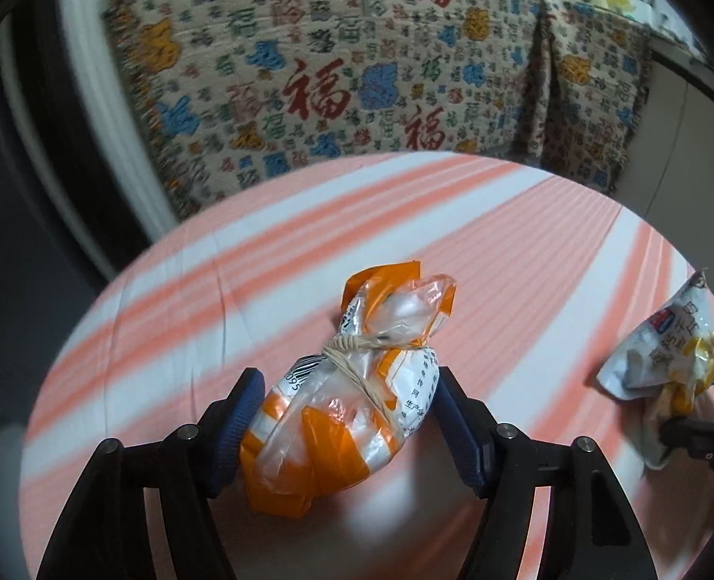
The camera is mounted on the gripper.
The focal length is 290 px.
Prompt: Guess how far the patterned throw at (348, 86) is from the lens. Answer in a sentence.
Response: Its depth is about 443 mm.

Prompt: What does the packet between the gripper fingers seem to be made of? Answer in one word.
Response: Plastic

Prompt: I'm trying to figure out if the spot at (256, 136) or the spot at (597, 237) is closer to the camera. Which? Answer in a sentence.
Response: That would be the spot at (597, 237).

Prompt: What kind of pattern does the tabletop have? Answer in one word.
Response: Stripes

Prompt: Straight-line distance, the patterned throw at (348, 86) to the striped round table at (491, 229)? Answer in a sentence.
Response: They're about 420 mm apart.

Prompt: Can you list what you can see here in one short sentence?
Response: I can see an orange and white packet between black gripper fingers, another crumpled packet at the right, a round table and a cloth covered in Chinese characters.

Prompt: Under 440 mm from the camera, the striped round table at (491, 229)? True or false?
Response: True.

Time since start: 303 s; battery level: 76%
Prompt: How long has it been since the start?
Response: It has been 303 seconds since the start.

